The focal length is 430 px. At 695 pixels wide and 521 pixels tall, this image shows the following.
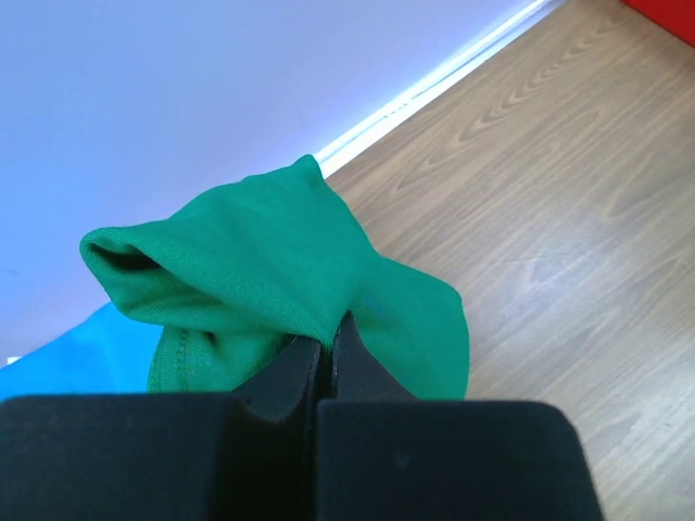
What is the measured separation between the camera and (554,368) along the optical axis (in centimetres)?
40.6

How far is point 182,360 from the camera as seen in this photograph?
0.133 metres

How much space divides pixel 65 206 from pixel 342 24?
29.0cm

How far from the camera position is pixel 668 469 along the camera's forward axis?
1.210 ft

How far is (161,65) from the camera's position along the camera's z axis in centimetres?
31.1

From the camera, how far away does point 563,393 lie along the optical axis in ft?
1.307

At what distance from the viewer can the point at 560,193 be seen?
45.3 centimetres

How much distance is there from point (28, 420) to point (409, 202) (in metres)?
0.460

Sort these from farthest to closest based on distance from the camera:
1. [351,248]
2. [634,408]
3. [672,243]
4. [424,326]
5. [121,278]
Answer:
[672,243] → [634,408] → [424,326] → [351,248] → [121,278]

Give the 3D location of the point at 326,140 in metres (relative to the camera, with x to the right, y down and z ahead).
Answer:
(-0.028, -0.147, 0.501)

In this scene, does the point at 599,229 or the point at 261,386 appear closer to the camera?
the point at 261,386

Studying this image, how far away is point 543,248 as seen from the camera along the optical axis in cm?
44.0

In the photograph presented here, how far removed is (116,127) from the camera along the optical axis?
328mm

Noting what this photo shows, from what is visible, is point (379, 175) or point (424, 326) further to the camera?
point (379, 175)

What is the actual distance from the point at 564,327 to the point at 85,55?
1.487 ft

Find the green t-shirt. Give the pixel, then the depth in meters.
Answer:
[270,282], 0.121 meters

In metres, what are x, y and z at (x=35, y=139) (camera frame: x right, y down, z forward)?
(-0.223, -0.089, 0.297)
